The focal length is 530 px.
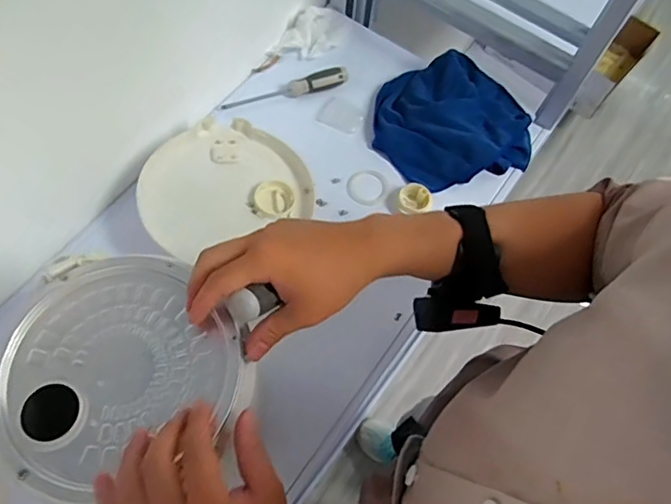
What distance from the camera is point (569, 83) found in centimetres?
75.5

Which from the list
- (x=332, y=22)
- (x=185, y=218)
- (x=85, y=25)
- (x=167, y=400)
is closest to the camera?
(x=167, y=400)

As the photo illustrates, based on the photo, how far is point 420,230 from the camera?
0.421 m

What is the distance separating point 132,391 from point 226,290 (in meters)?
0.111

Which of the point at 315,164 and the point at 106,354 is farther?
the point at 315,164

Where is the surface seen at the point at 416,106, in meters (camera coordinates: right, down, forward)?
(0.115, -0.205, 0.750)

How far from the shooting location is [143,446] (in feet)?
1.191

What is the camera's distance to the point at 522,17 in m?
0.747

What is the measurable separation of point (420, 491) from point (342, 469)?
116.6 cm

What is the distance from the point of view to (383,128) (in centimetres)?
75.3

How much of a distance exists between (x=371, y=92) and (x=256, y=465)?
594 mm

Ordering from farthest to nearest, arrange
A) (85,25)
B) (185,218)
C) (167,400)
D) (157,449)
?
(85,25), (185,218), (167,400), (157,449)

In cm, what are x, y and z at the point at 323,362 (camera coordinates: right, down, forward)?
(-1.8, 17.1, 81.8)

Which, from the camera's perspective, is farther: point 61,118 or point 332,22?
point 332,22

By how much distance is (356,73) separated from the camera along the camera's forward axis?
810 mm

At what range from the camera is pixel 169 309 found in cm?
43.8

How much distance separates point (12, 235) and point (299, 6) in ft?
1.749

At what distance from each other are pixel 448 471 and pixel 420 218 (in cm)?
19.1

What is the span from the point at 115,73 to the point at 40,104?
107mm

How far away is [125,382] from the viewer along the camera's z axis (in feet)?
1.353

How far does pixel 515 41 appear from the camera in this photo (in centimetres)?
75.2

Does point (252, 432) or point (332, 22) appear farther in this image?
point (332, 22)

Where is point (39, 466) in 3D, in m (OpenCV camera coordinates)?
(-0.211, 0.153, 0.378)
